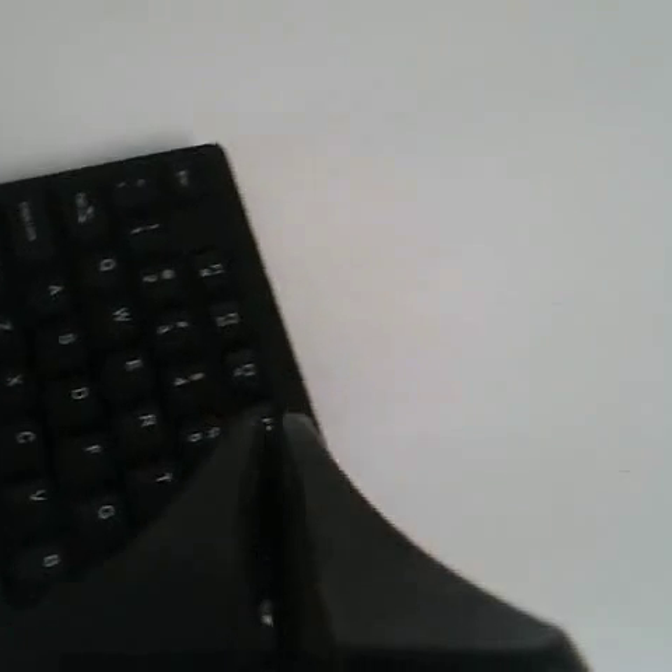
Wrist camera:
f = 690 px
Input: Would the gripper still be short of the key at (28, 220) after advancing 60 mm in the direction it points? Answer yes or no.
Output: yes
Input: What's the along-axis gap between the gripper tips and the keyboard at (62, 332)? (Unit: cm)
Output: approximately 11.2 cm
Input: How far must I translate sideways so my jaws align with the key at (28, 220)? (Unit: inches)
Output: left: 3.2 in
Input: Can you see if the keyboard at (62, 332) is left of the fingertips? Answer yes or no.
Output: yes
